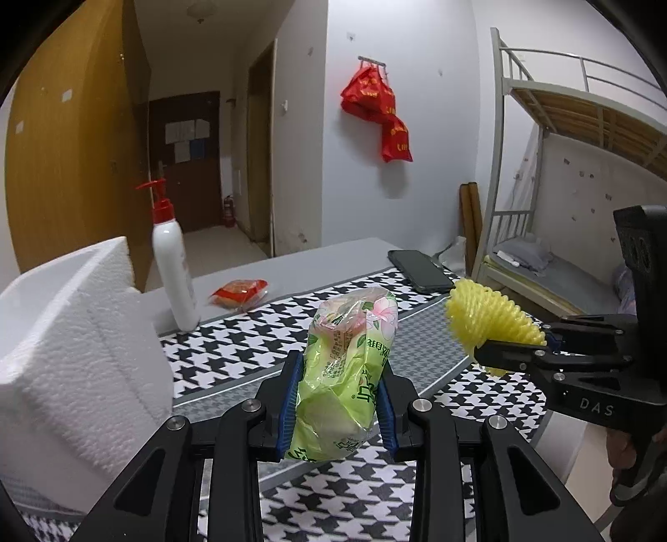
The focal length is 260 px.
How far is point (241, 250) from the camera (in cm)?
260.7
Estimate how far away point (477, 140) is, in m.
1.778
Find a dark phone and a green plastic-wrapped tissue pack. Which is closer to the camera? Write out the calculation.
Dark phone: at (420, 269), depth ≈ 45.8 cm
Green plastic-wrapped tissue pack: at (353, 328), depth ≈ 10.6 cm
Compare the depths: 10.6 < 45.8
Closer to the camera: green plastic-wrapped tissue pack
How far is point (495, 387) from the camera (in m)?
0.230
